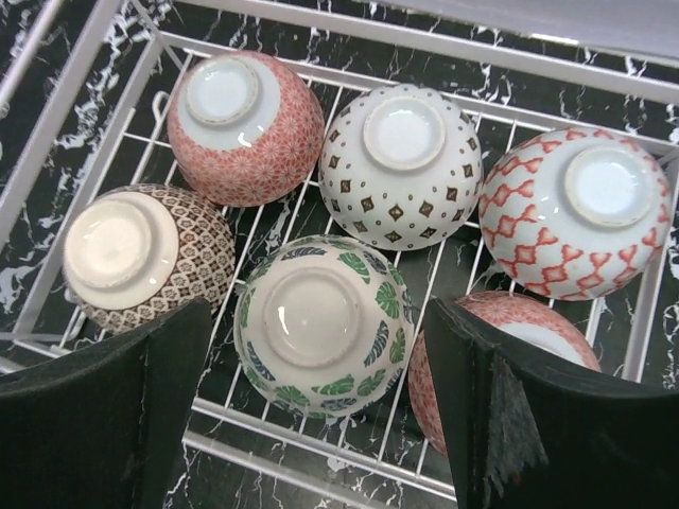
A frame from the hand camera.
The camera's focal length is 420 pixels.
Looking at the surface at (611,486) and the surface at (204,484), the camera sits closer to the surface at (611,486).
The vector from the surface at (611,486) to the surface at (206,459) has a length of thirty-two centimetres.
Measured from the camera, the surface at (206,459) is thirty-one centimetres away.
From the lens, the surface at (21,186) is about twenty-six centimetres away.
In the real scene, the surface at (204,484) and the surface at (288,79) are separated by thirty centimetres, point to point.
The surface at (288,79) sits twenty-eight centimetres from the camera.
